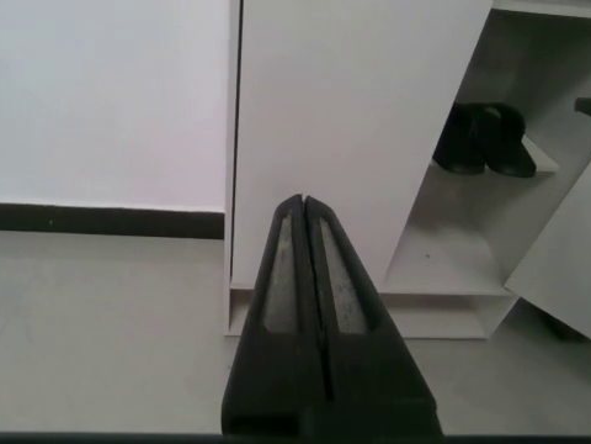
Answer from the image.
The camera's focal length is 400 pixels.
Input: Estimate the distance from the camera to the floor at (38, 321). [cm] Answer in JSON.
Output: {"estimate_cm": 68}
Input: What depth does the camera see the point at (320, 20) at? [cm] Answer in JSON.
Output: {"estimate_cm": 40}
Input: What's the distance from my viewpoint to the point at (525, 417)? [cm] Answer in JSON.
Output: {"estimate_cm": 71}
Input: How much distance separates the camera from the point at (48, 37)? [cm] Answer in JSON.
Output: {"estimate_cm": 63}
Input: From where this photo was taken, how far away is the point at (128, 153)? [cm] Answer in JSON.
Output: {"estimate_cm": 76}
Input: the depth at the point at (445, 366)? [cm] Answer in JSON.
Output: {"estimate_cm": 76}
